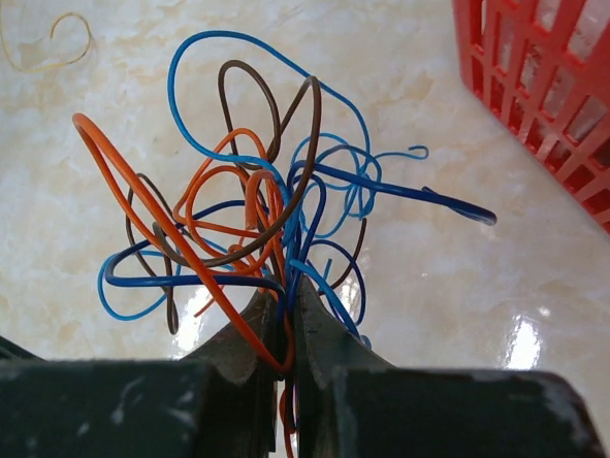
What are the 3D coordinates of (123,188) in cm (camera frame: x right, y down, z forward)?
(-14.5, -3.3, 32.0)

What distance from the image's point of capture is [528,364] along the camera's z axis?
0.747 ft

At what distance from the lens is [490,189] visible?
0.244 m

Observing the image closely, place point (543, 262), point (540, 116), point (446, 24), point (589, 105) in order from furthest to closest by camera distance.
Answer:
point (446, 24) > point (543, 262) > point (540, 116) > point (589, 105)

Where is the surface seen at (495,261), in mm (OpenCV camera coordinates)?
(113, 19, 239)

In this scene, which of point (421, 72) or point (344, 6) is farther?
point (344, 6)

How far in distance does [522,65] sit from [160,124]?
0.254m

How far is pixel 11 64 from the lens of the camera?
372 millimetres

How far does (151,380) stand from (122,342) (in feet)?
1.007

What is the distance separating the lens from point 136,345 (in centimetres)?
29.9

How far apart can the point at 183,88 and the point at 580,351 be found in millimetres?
318

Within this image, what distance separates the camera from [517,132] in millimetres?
227

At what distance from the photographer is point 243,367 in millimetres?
70

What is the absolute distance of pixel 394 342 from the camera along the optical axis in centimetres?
24.9

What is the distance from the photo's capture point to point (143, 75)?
0.328 meters

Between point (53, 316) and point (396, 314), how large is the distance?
0.894ft

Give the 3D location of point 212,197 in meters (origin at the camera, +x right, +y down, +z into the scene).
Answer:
(-0.068, -0.023, 0.296)

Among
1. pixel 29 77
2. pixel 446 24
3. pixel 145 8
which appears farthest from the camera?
pixel 29 77

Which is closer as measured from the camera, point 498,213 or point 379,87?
point 498,213

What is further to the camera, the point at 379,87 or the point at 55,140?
the point at 55,140

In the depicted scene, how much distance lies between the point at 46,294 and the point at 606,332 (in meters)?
0.392

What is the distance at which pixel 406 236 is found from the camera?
10.03 inches
